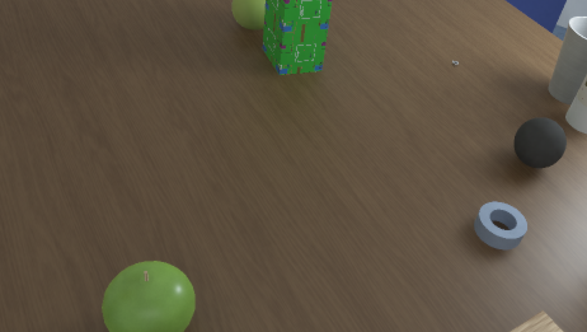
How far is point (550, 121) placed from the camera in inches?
26.60

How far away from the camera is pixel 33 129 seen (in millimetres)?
672

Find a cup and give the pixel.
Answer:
[577,56]

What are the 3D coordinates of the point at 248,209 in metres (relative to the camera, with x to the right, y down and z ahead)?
(-0.046, 0.046, 0.608)

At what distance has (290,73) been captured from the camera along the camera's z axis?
809 mm

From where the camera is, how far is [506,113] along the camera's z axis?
797mm

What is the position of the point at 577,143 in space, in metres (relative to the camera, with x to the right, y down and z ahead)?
(0.410, -0.034, 0.761)

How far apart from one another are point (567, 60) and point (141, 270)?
674 millimetres

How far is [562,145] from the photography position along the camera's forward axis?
2.187 feet

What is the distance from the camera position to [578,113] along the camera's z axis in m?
0.775

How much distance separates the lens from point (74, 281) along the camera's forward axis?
0.526m

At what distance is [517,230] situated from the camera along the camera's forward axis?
23.30 inches
